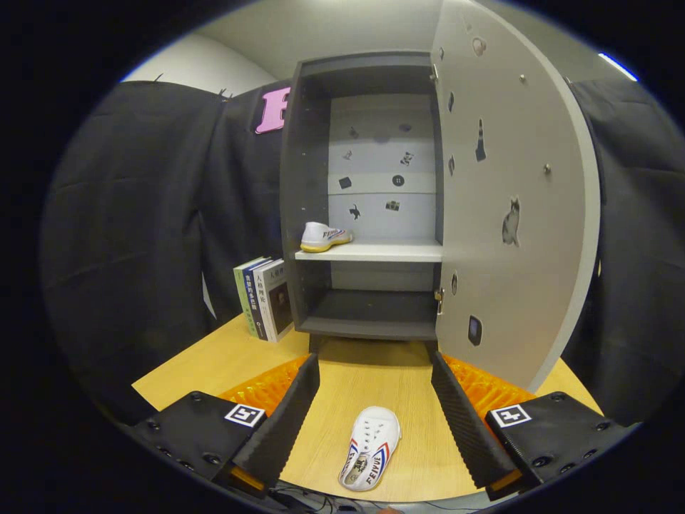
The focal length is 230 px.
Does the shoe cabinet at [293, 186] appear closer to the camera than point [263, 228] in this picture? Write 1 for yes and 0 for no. 1
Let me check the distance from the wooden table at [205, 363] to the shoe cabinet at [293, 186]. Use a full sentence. The estimated distance from the shoe cabinet at [293, 186] to the wooden table at [205, 363] is 57.0 cm.
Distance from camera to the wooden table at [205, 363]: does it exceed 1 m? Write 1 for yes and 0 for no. 0
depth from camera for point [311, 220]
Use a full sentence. From the lens, point [311, 220] is about 59.8 cm away.
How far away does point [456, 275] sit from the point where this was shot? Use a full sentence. Point [456, 275] has a depth from the camera of 32.7 cm.
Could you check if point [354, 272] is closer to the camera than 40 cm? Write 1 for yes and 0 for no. 0
